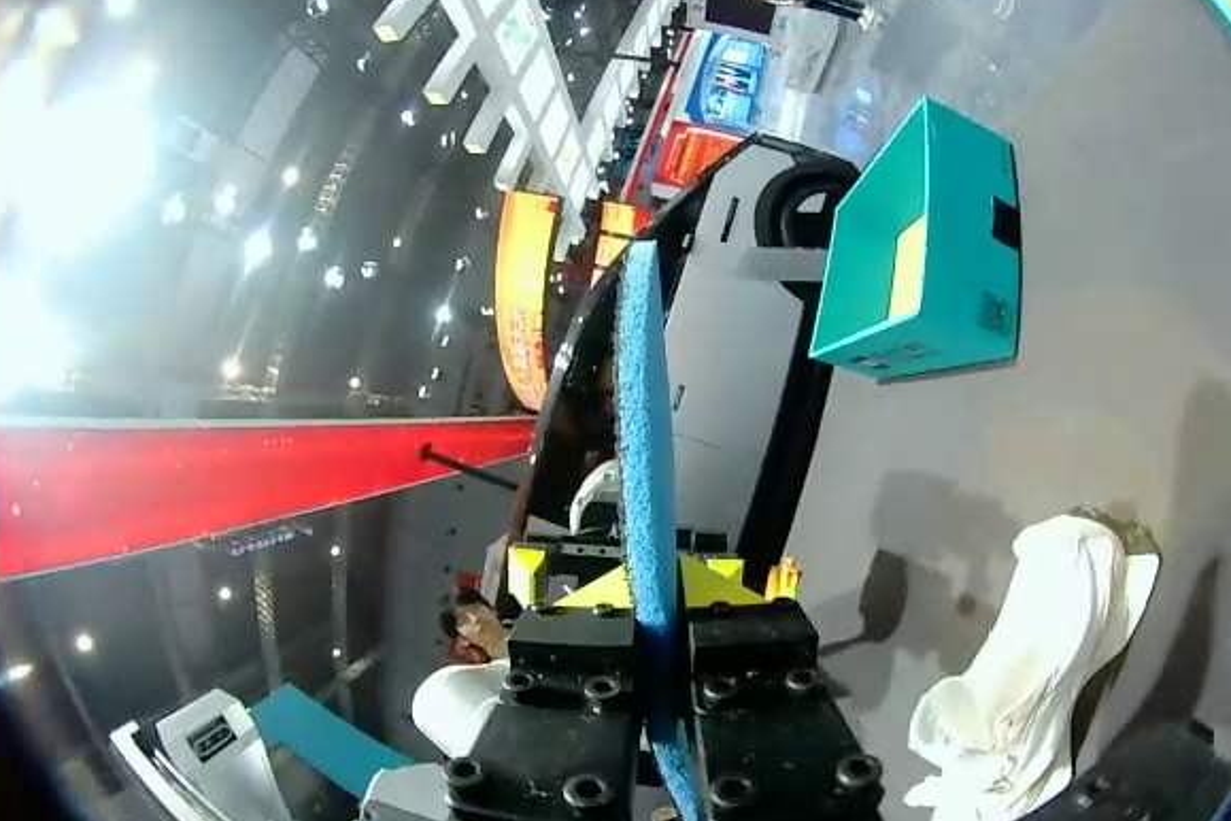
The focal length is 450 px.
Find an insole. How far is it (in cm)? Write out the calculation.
Location: (647, 505)
Edges: (626, 556), (677, 552)
Size in pixels = sqrt((677 - 626)^2 + (556 - 552)^2) = 51 px
Real size: about 1.1 cm
Distance from the camera = focal length * real size / size in pixels = 450 * 1.1 / 51 = 9.7 cm
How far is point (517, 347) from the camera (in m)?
7.000
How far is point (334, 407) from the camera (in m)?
5.099
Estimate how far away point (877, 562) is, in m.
0.566
